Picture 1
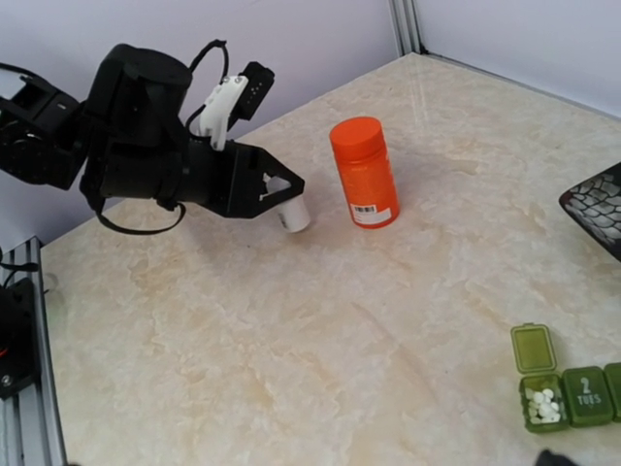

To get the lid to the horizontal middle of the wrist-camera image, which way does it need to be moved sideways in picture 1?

Left.

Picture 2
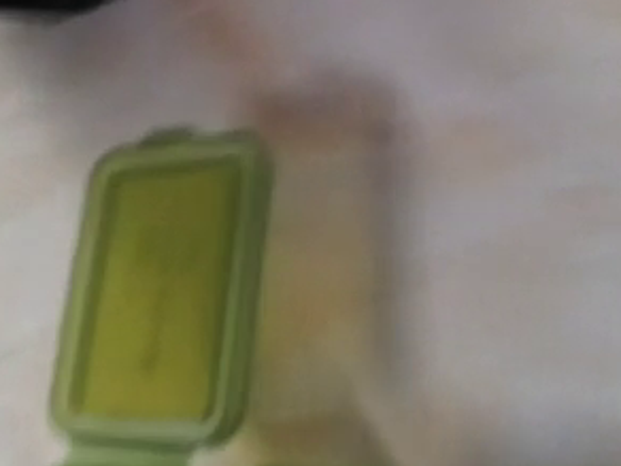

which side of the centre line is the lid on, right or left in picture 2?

Left.

